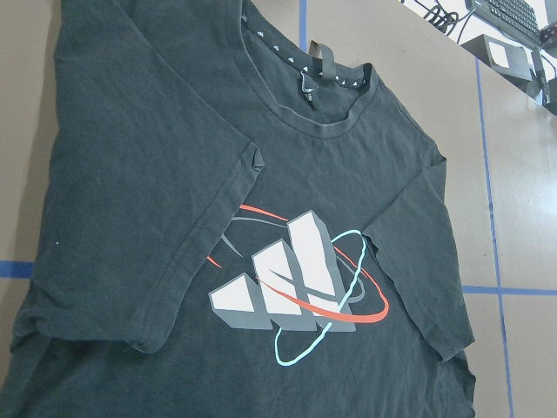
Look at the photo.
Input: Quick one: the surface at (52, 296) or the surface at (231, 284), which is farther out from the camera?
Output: The surface at (231, 284).
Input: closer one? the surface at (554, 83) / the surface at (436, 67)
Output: The surface at (436, 67).
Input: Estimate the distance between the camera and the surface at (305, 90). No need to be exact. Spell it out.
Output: Four hundred thirteen millimetres.
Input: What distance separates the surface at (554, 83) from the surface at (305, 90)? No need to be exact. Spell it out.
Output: Nine hundred eleven millimetres.
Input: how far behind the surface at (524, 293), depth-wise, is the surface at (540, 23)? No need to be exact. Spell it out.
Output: Four hundred fifty-three millimetres.
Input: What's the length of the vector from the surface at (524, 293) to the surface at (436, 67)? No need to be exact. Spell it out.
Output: Three hundred ninety-six millimetres.
